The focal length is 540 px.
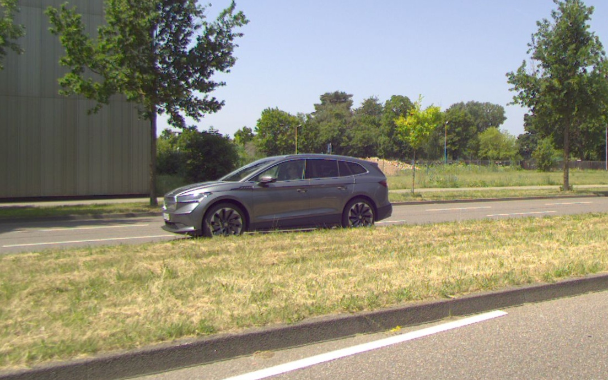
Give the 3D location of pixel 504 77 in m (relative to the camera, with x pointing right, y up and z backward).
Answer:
(10.52, 5.64, -27.22)

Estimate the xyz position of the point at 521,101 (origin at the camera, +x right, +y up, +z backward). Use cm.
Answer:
(1184, 458, -2809)

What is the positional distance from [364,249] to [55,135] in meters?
20.1

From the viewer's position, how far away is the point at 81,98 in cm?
2434

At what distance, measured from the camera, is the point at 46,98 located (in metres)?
23.8

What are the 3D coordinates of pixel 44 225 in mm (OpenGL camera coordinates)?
(-6032, -767, -13706)

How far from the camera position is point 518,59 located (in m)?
26.9

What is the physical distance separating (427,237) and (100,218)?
32.9ft

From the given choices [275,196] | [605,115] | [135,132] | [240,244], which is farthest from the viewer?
[605,115]

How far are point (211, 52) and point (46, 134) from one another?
914cm

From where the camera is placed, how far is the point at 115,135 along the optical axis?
2499 cm

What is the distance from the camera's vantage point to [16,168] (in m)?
23.5

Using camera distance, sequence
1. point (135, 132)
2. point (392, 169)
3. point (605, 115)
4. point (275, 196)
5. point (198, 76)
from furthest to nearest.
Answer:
point (605, 115) → point (135, 132) → point (198, 76) → point (392, 169) → point (275, 196)

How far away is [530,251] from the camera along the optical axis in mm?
6945

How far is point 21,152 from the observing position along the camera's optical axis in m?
23.5

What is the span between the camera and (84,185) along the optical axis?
80.7 feet

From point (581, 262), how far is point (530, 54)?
78.1 ft

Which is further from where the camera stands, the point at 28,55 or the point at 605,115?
the point at 605,115

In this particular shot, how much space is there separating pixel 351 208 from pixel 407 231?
7.38 ft

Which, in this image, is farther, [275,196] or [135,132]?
[135,132]

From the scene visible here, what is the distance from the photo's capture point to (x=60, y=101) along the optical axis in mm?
24025

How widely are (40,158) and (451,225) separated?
19.7 m

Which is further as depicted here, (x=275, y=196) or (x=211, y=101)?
(x=211, y=101)
